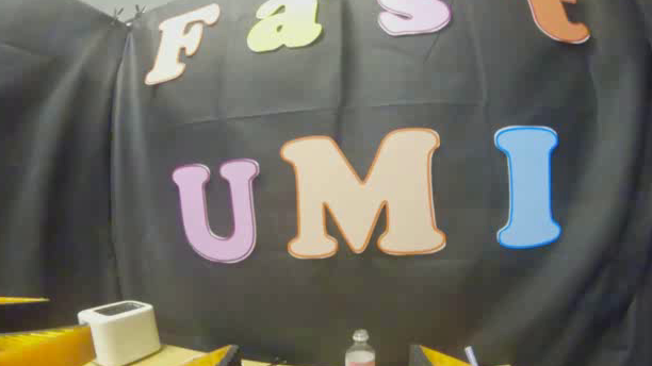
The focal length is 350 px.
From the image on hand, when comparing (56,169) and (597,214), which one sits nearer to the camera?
(597,214)

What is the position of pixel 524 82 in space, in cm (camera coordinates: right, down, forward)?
(49.6, -30.0, 72.3)

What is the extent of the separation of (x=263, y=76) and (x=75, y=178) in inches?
26.91

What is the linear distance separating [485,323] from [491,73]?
2.302 ft

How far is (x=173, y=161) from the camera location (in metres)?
0.934

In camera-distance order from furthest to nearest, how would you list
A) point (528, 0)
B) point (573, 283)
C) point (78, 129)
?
point (78, 129), point (528, 0), point (573, 283)

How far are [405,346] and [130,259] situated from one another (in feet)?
2.838

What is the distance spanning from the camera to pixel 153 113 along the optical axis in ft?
3.231

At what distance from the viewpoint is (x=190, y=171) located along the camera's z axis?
35.62 inches

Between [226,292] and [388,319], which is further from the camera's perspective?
[226,292]

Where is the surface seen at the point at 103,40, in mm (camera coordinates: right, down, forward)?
(-872, -661, 1026)

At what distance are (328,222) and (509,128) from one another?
0.511 m

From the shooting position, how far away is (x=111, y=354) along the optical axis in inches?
23.13

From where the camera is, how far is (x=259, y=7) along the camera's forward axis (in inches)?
36.91

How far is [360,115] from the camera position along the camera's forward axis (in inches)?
31.81

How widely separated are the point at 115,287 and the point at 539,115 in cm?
133.5

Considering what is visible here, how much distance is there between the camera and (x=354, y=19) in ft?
2.776

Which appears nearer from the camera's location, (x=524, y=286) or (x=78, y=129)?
(x=524, y=286)

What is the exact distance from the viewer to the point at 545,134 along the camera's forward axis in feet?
2.298

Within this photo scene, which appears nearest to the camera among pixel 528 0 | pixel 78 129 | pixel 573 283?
pixel 573 283

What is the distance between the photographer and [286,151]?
33.16 inches

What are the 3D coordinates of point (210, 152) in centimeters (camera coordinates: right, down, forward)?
(-31.8, -9.9, 90.2)

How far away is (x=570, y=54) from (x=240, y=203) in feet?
3.356
